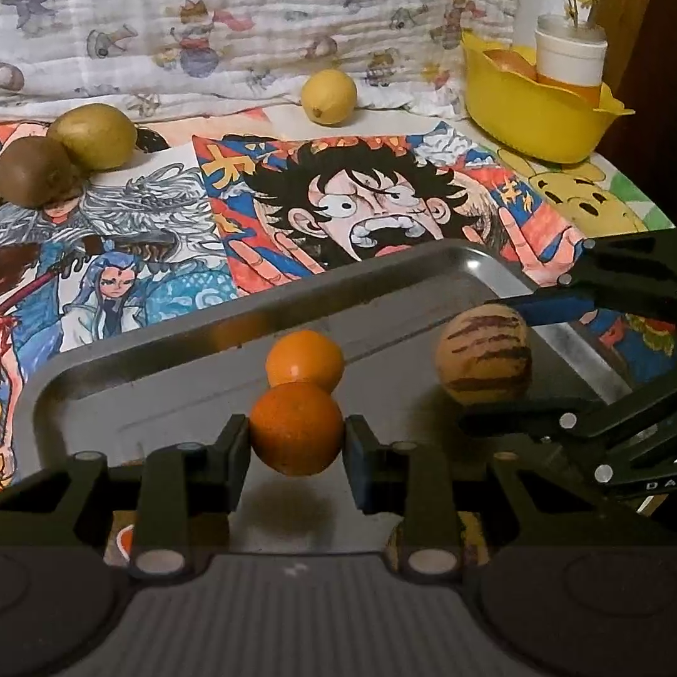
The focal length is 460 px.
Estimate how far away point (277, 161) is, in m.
0.373
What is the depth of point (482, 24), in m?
0.470
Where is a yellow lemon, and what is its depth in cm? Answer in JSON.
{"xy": [328, 96], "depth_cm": 41.0}
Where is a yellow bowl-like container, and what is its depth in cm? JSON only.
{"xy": [544, 121], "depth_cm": 40.4}
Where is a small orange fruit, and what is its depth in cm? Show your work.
Position in the image: (297, 423)
Opposite edges: (294, 382), (298, 476)
Apparent size = √((298 - 294)² + (476 - 382)²) = 94 px
Physical size ≈ 3.1 cm
Distance from the camera = focal length × physical size / apparent size = 460 × 3.1 / 94 = 15.2 cm
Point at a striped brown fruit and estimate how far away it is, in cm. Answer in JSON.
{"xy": [481, 356], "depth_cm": 18.5}
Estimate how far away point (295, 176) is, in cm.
36.1
